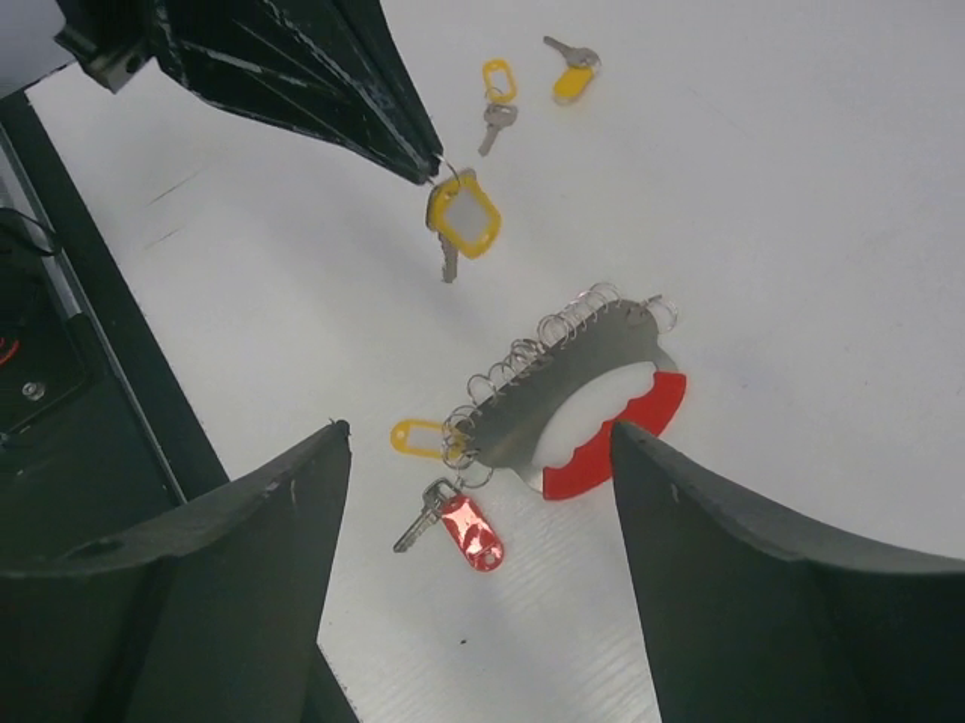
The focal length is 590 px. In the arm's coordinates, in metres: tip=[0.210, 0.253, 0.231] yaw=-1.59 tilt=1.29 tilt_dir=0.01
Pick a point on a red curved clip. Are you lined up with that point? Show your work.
Red curved clip: pixel (652, 410)
Going straight down, the gripper lands at: (519, 544)
Error right in the picture ≈ 0.084 m
Error up in the picture ≈ 0.080 m
Picture right, in the arm's axes = (cos(yaw), sin(yaw)) = (cos(-1.59), sin(-1.59)) = (-0.019, -1.000)
Picture up, in the arm's axes = (-sin(yaw), cos(yaw)) = (1.000, -0.019)
Move = error right × picture right + error up × picture up = 0.084 × (-0.019, -1.000) + 0.080 × (1.000, -0.019) = (0.078, -0.086) m
Goal = tip + move = (0.210, 0.253) + (0.078, -0.086) = (0.288, 0.167) m
Distance to move = √(0.078² + (-0.086)²) = 0.116 m
Lined up (within 0.02 m)? 0.116 ≥ 0.02, so no
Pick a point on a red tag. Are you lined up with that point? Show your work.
Red tag: pixel (468, 526)
Going straight down, the gripper lands at: (519, 544)
Error right in the picture ≈ -0.030 m
Error up in the picture ≈ 0.010 m
Picture right, in the arm's axes = (cos(yaw), sin(yaw)) = (cos(-1.59), sin(-1.59)) = (-0.019, -1.000)
Picture up, in the arm's axes = (-sin(yaw), cos(yaw)) = (1.000, -0.019)
Move = error right × picture right + error up × picture up = -0.030 × (-0.019, -1.000) + 0.010 × (1.000, -0.019) = (0.011, 0.030) m
Goal = tip + move = (0.210, 0.253) + (0.011, 0.030) = (0.221, 0.283) m
Distance to move = √(0.011² + 0.030²) = 0.032 m
Lined up (within 0.02 m)? 0.032 ≥ 0.02, so no
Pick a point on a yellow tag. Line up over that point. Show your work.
Yellow tag: pixel (498, 71)
Going straight down, the gripper lands at: (519, 544)
Error right in the picture ≈ -0.008 m
Error up in the picture ≈ 0.380 m
Picture right, in the arm's axes = (cos(yaw), sin(yaw)) = (cos(-1.59), sin(-1.59)) = (-0.019, -1.000)
Picture up, in the arm's axes = (-sin(yaw), cos(yaw)) = (1.000, -0.019)
Move = error right × picture right + error up × picture up = -0.008 × (-0.019, -1.000) + 0.380 × (1.000, -0.019) = (0.380, 0.001) m
Goal = tip + move = (0.210, 0.253) + (0.380, 0.001) = (0.590, 0.254) m
Distance to move = √(0.380² + 0.001²) = 0.380 m
Lined up before the move (within 0.02 m)? 0.380 ≥ 0.02, so no
